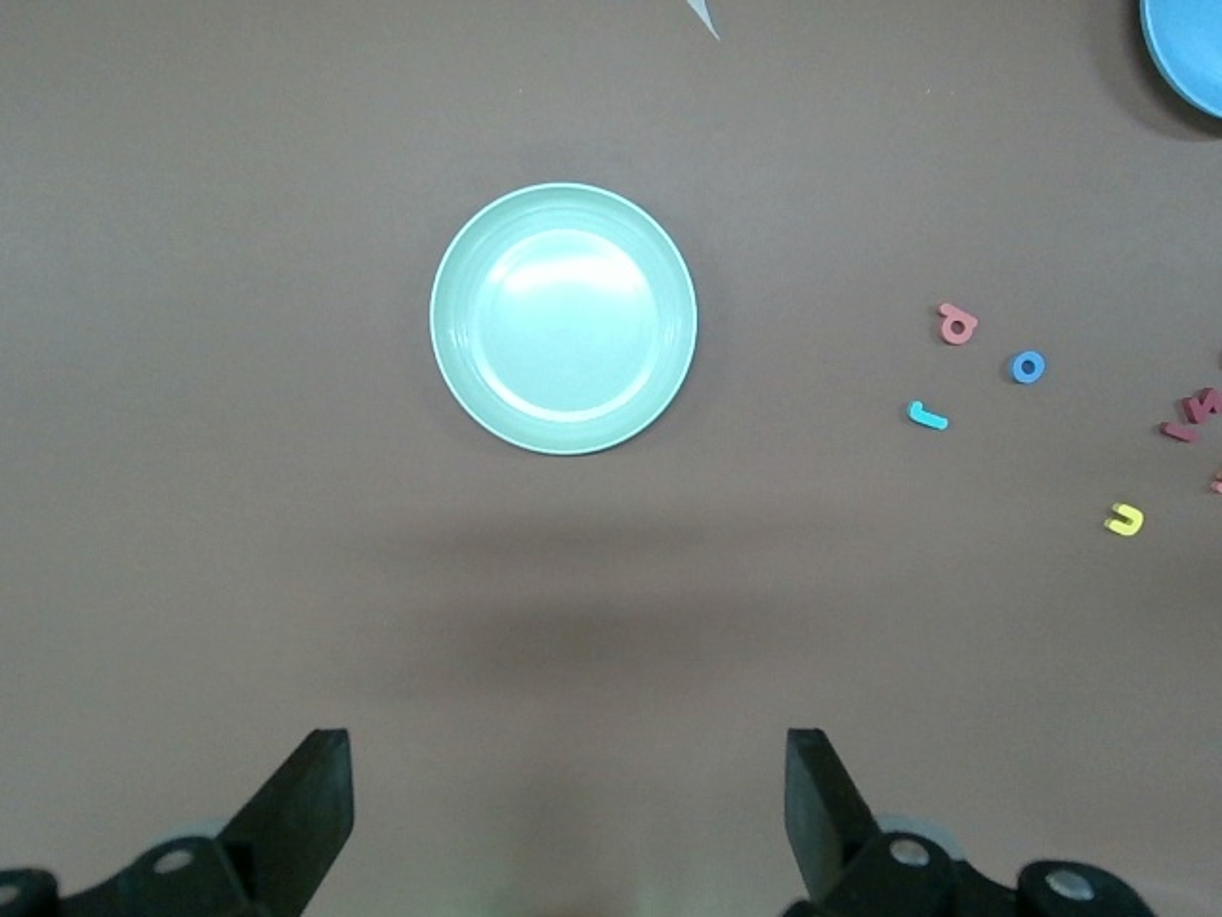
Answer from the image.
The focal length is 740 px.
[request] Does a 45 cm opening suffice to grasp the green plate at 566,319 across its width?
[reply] Yes
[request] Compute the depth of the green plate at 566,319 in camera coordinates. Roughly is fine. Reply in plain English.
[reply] Around 56 cm.
